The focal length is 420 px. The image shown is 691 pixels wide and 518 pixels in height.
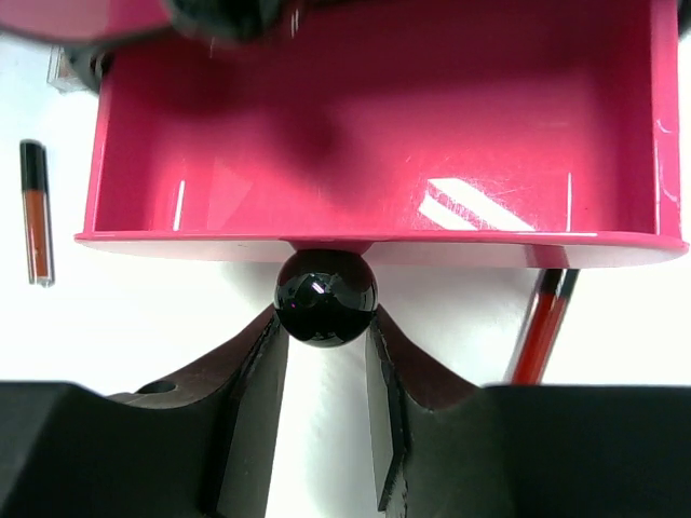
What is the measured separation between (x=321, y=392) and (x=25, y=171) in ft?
0.86

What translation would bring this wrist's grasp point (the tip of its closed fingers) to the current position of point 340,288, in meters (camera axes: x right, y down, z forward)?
(0.005, -0.010, -0.028)

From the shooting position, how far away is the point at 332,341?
0.12 m

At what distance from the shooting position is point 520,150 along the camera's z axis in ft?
0.45

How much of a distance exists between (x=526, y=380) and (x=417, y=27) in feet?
0.49

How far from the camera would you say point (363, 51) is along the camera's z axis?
0.16 metres

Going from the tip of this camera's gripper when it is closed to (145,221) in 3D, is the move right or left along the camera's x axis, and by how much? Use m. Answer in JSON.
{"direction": "left", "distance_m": 0.072}

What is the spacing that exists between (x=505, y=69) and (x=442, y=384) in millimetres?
113

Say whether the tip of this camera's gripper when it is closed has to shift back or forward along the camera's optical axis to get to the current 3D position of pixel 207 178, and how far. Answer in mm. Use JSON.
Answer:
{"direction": "forward", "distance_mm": 20}

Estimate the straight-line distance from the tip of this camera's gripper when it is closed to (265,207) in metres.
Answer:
0.05

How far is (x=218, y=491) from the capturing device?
0.07 metres

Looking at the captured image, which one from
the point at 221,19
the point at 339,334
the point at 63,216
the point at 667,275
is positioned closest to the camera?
the point at 221,19

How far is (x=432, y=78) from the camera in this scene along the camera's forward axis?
5.82 inches

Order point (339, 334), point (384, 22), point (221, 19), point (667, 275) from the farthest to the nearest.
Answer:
point (667, 275)
point (384, 22)
point (339, 334)
point (221, 19)

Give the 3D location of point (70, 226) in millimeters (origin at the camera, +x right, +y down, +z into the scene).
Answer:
(-190, -27, 289)

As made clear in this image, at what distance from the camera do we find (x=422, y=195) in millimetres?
145

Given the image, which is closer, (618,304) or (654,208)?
(654,208)

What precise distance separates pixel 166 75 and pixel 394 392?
15.3cm

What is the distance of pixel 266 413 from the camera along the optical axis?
94mm

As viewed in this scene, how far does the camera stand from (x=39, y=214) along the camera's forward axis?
0.29 m

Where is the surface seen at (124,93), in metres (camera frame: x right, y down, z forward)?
(-0.080, -0.063, 0.152)

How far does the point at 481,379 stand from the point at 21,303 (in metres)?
0.31

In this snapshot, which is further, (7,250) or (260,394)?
(7,250)

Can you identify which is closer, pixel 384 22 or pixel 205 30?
pixel 205 30

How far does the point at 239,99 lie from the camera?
0.17 meters

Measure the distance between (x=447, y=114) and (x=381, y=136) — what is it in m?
0.02

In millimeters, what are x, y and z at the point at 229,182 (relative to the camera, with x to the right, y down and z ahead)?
(-46, -33, 167)
